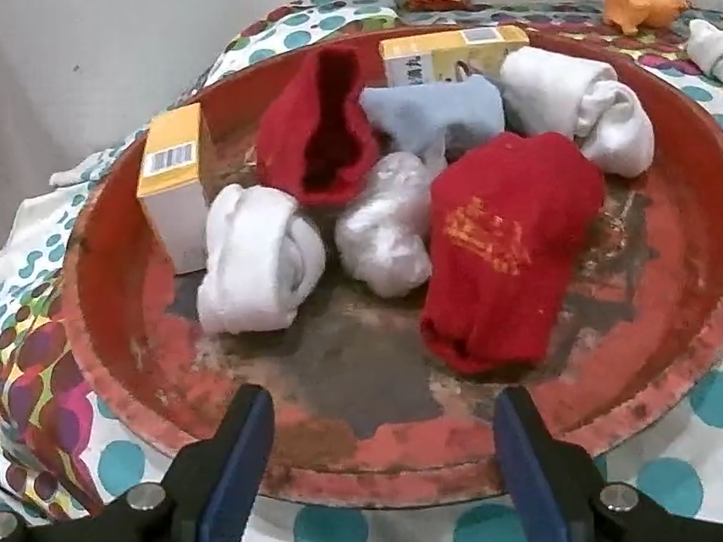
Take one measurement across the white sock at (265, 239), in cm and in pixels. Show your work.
Physical size ≈ 5.1 cm
Edge pixels: (255, 330), (272, 189)
Size in the image = √((272 - 255)² + (330 - 189)²) = 142 px
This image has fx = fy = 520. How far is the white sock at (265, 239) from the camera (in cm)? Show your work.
Distance from the camera = focal length × physical size / size in the image = 520 × 5.1 / 142 = 18.7 cm
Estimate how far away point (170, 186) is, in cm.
20.0
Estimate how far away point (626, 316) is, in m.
0.176
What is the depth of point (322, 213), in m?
0.193
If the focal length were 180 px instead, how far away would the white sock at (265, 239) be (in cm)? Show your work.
Distance from the camera = focal length × physical size / size in the image = 180 × 5.1 / 142 = 6.5 cm
